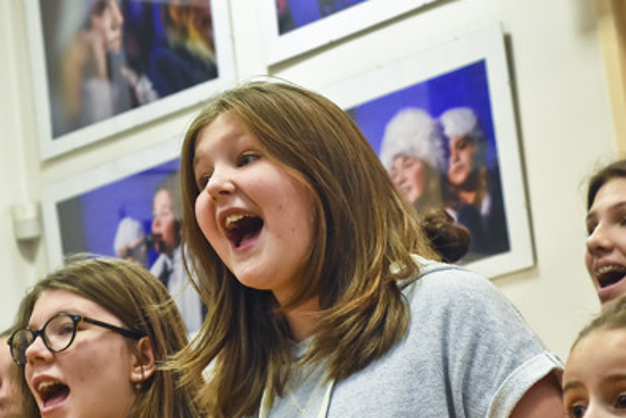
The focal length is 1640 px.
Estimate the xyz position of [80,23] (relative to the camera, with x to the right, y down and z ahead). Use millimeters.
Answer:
(-1169, -934, 8209)

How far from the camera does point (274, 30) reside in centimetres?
731

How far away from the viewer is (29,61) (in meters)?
8.51

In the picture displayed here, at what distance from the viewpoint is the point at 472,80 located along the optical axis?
6502 millimetres

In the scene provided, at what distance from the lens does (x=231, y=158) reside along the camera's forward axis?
119 inches

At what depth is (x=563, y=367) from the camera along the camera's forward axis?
2.67m

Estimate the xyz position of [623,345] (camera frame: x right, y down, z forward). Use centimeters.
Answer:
(49, 22, 263)

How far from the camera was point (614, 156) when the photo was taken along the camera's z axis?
6013 millimetres

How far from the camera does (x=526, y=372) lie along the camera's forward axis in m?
2.59

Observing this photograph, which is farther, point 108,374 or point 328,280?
point 108,374

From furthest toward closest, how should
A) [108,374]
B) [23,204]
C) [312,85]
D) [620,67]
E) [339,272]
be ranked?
[23,204]
[312,85]
[620,67]
[108,374]
[339,272]

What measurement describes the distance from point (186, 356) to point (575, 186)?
333cm

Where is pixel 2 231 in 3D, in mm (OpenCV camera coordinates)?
(-1592, 113, 8339)

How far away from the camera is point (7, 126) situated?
335 inches

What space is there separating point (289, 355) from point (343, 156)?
1.21 ft

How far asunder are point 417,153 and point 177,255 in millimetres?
1505

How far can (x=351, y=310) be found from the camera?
2.77 meters

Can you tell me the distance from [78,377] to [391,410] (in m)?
1.36

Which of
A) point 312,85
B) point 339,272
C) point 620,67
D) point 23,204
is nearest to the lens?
point 339,272

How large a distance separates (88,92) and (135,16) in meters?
0.48

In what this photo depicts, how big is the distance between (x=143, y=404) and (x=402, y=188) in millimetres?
2944

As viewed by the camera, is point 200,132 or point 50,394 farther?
point 50,394

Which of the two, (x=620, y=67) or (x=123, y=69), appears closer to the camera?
(x=620, y=67)
